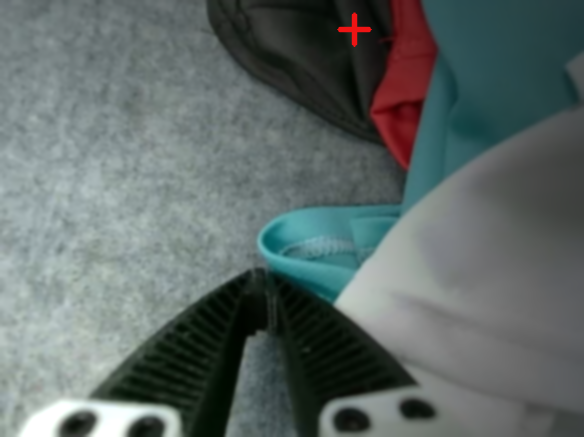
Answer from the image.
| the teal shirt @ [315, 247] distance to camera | 13.1 centimeters |
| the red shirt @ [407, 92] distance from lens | 12.9 centimeters |
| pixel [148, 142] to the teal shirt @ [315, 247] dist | 7.1 centimeters |
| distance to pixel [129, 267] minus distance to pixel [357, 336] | 4.8 centimeters |
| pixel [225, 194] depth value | 14.3 centimeters |
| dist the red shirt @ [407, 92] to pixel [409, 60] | 1.0 centimeters |
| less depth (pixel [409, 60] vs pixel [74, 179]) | pixel [409, 60] |
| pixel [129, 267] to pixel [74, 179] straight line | 3.9 centimeters |
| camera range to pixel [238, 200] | 14.3 centimeters |
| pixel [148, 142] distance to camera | 14.8 centimeters |
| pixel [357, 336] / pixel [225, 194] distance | 6.9 centimeters |
